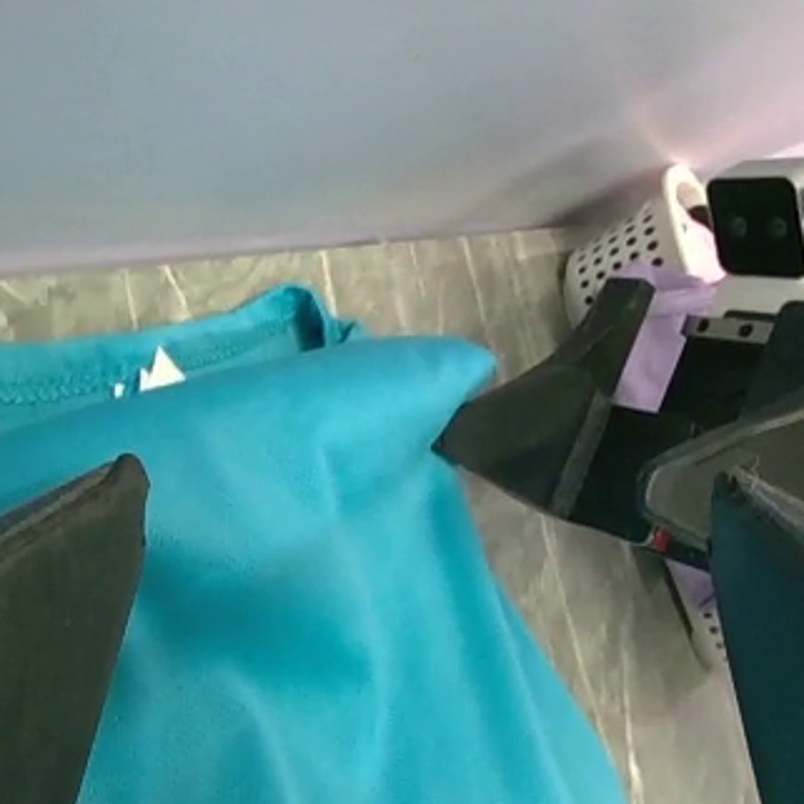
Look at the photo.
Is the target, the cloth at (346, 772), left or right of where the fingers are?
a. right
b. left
b
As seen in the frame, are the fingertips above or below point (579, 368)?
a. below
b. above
a
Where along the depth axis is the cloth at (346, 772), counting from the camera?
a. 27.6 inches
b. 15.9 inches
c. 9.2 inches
c
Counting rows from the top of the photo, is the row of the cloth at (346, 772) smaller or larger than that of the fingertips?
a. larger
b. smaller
a
